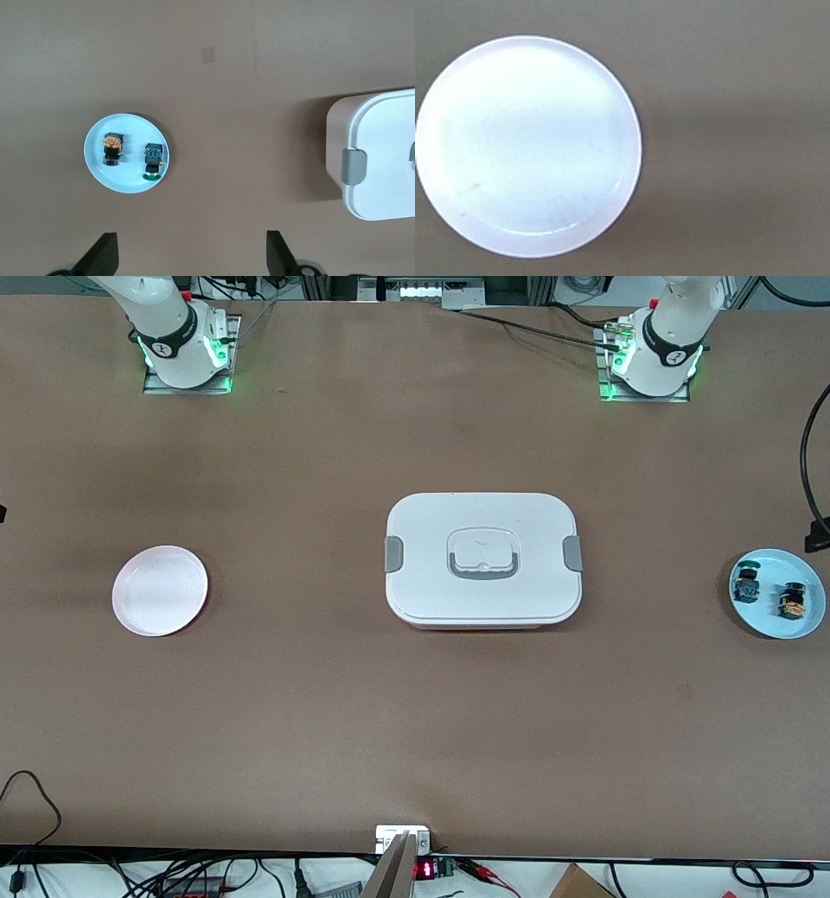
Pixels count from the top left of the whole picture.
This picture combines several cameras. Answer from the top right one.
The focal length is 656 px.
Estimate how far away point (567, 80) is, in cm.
53.8
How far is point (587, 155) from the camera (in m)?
0.55
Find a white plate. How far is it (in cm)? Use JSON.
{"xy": [528, 148], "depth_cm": 54.7}
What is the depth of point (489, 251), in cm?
56.7
